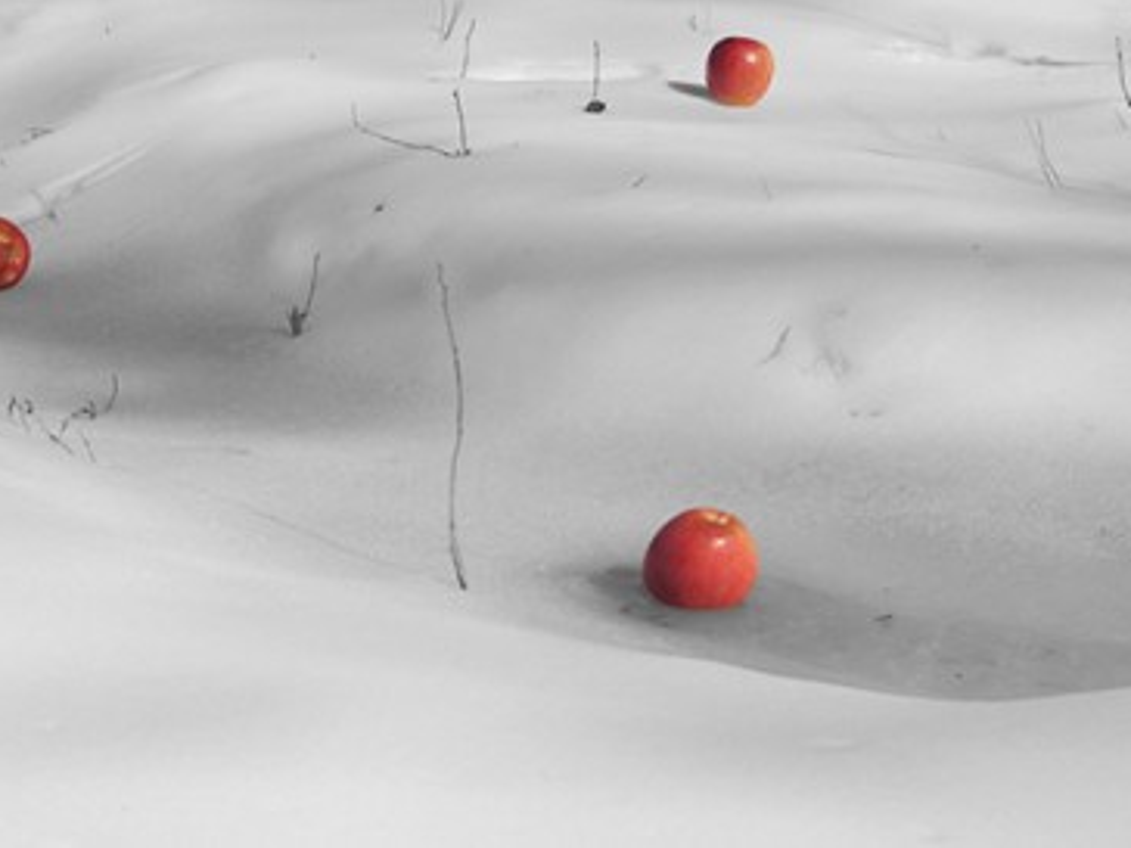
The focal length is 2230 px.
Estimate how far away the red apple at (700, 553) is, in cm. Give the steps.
Endpoints: (642, 560), (760, 560)
Real size: about 15.0 cm
Apparent size = 760 - 642 = 118 px
Distance from the camera = focal length * real size / apparent size = 2230 * 15.0 / 118 = 283.5 cm
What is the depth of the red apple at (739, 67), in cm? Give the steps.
Endpoints: (739, 35), (739, 107)
Real size: about 16.0 cm
Apparent size = 107 - 35 = 72 px
Distance from the camera = focal length * real size / apparent size = 2230 * 16.0 / 72 = 495.6 cm
